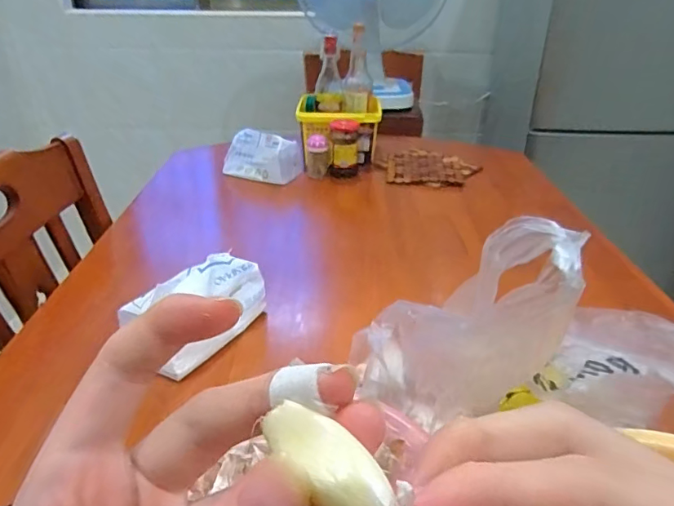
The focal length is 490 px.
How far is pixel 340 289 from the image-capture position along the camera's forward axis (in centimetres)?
71.8

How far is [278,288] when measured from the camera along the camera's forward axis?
70.9 centimetres

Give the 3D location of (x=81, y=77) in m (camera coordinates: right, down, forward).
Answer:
(-1.042, -0.716, 2.014)

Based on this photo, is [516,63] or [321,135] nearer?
[321,135]

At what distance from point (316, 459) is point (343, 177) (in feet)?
3.378

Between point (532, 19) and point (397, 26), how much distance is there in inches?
23.16

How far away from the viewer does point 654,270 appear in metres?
1.665

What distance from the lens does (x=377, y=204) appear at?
0.987 metres

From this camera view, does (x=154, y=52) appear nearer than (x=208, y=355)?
No

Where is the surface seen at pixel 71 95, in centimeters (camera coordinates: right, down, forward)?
(-108.4, -64.1, 201.7)

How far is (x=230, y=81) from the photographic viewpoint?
82.71 inches

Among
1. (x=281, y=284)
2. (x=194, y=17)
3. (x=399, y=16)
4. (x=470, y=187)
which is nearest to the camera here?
(x=281, y=284)

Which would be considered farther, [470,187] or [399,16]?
[399,16]

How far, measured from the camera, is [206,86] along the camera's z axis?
6.914 ft

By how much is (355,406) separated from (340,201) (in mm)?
919

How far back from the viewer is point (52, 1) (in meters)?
1.895

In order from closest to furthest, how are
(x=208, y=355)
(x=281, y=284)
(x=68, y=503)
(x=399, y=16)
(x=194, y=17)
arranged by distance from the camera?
(x=68, y=503) → (x=208, y=355) → (x=281, y=284) → (x=399, y=16) → (x=194, y=17)

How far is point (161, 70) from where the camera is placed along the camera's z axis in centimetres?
207.0

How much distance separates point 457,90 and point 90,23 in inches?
58.84

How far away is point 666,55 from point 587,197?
48.5cm

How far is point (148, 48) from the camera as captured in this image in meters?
2.040

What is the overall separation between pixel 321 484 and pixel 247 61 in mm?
2175

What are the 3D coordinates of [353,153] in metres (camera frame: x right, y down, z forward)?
(0.036, -0.214, 1.066)
